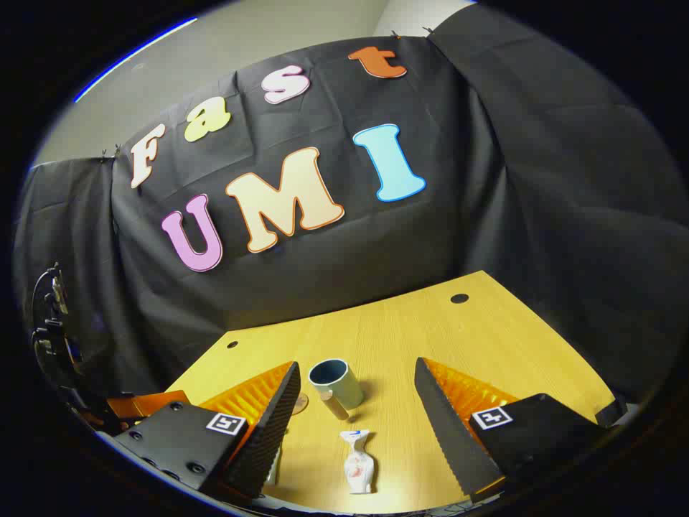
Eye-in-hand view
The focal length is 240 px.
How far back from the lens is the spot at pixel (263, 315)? About 828 millimetres from the camera.
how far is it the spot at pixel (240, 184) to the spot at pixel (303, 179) ~216 millimetres
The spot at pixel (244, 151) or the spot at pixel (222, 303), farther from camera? I'd go with the spot at pixel (222, 303).
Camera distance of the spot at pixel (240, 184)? That's 667 millimetres.
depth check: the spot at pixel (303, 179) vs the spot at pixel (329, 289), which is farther the spot at pixel (329, 289)
